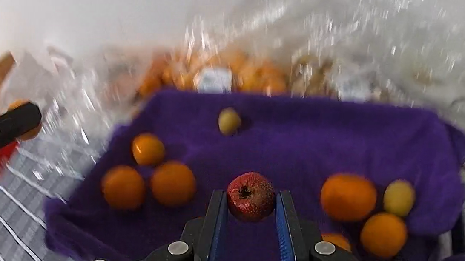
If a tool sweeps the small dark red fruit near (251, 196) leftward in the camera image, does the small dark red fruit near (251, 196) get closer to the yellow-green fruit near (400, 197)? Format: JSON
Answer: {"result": "no"}
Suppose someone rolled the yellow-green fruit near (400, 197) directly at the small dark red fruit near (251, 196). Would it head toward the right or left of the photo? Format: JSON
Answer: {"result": "left"}
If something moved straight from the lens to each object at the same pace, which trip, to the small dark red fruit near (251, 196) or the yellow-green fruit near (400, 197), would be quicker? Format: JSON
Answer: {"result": "the small dark red fruit"}
